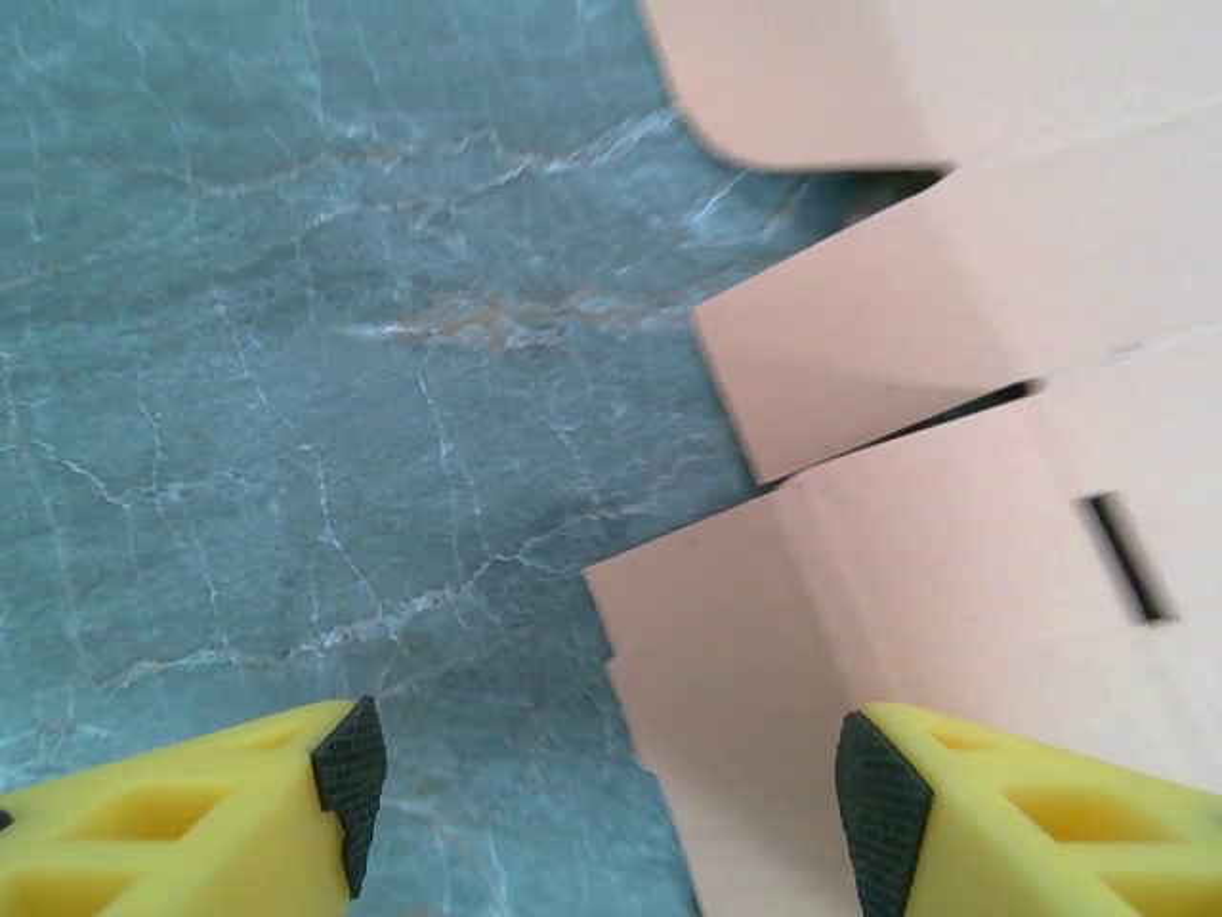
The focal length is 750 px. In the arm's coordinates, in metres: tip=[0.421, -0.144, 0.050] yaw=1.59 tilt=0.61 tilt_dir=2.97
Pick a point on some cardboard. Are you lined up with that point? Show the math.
Cardboard: pixel (799, 597)
Where the gripper would land if it went straight down: (586, 693)
Gap right in the image ~ 0.033 m
Gap up in the image ~ 0.016 m
Image right, in the arm's axes = (cos(yaw), sin(yaw)) = (cos(1.59), sin(1.59)) = (-0.019, 1.000)
Image up, in the arm's axes = (-sin(yaw), cos(yaw)) = (-1.000, -0.019)
Move = gap right * image right + gap up * image up = 0.033 * (-0.019, 1.000) + 0.016 * (-1.000, -0.019) = (-0.017, 0.033) m
Goal = tip + move = (0.421, -0.144) + (-0.017, 0.033) = (0.404, -0.111) m
Length of the move = sqrt((-0.017)**2 + 0.033**2) = 0.037 m
Lined up (within 0.02 m)? 0.037 >= 0.02, so no
